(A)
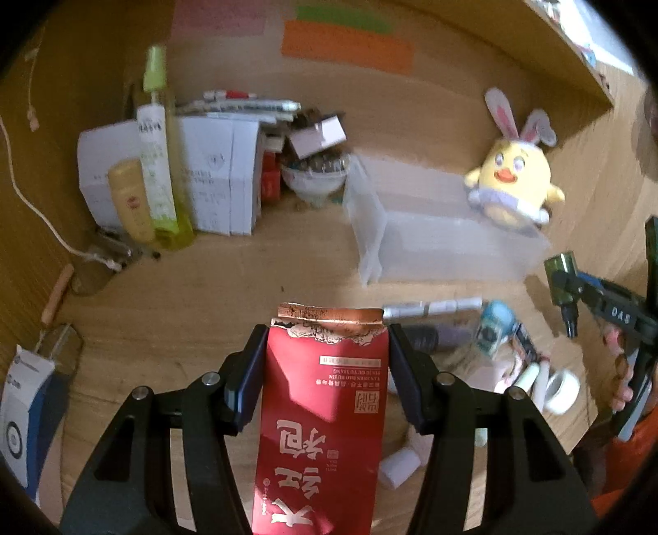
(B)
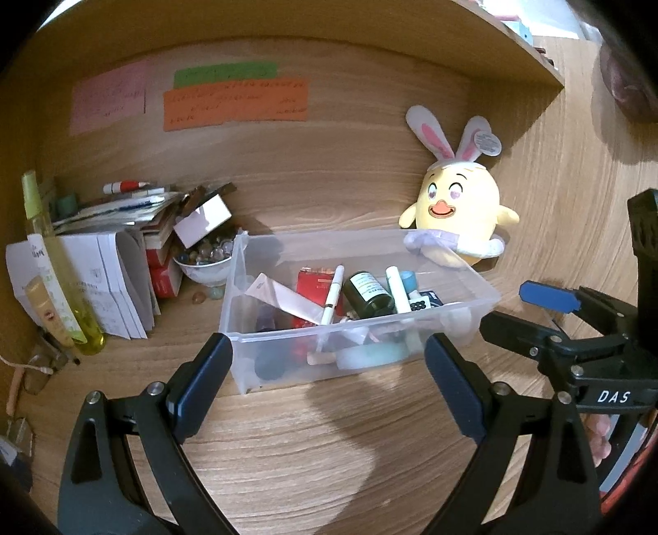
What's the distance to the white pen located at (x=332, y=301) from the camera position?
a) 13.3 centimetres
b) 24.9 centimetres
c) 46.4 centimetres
b
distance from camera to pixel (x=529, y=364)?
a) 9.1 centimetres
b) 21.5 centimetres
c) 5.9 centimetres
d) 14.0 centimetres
b
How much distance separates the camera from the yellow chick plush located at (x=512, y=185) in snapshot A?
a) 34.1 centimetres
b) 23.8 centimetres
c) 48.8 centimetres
a
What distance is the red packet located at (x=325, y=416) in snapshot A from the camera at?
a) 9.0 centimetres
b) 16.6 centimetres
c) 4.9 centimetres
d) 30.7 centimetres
a
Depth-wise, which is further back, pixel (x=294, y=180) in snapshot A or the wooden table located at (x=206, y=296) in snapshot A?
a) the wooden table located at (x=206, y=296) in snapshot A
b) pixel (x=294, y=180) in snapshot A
b
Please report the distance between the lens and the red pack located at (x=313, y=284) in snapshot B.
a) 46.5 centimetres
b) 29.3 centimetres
b
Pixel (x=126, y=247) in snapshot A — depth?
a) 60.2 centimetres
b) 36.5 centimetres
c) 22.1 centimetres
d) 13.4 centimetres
c
